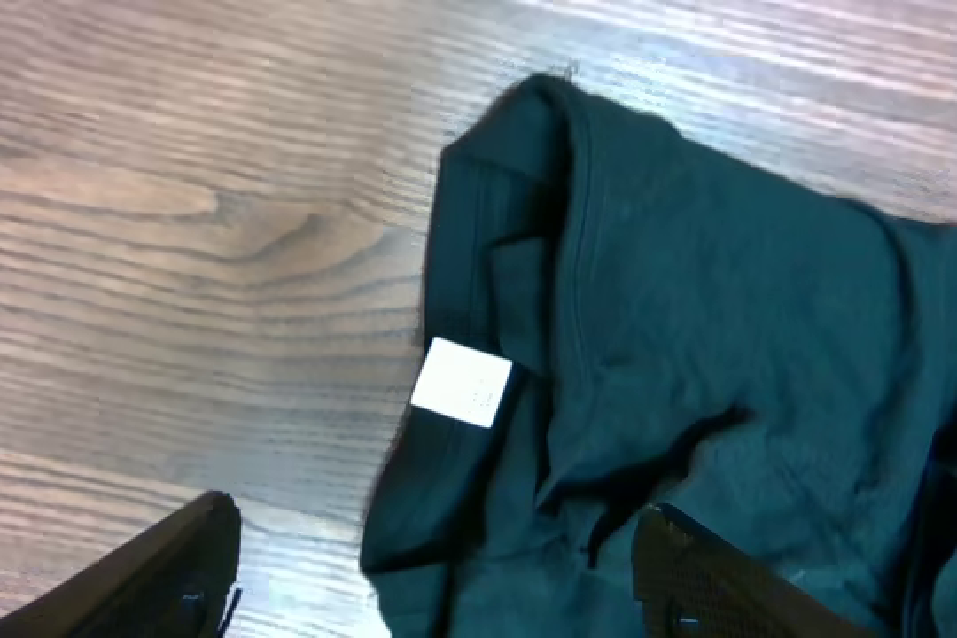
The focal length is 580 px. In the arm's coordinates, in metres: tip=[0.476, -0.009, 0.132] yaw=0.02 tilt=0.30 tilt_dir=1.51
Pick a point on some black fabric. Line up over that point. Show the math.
Black fabric: at (748, 328)
Where the gripper would land: (432, 362)
Offset right in the image: about 0.117 m
Offset up in the image: about 0.014 m
Image right, in the arm's axes = (cos(yaw), sin(yaw)) = (cos(0.02), sin(0.02)) = (1.000, 0.020)
Image up, in the arm's axes = (-sin(yaw), cos(yaw)) = (-0.020, 1.000)
Move = offset right * image right + offset up * image up = 0.117 * (1.000, 0.020) + 0.014 * (-0.020, 1.000) = (0.117, 0.016) m
Target = tip + move = (0.476, -0.009) + (0.117, 0.016) = (0.593, 0.007) m
Length of the move = sqrt(0.117^2 + 0.016^2) = 0.118 m
Lined up already (within 0.02 m)? 0.118 >= 0.02, so no
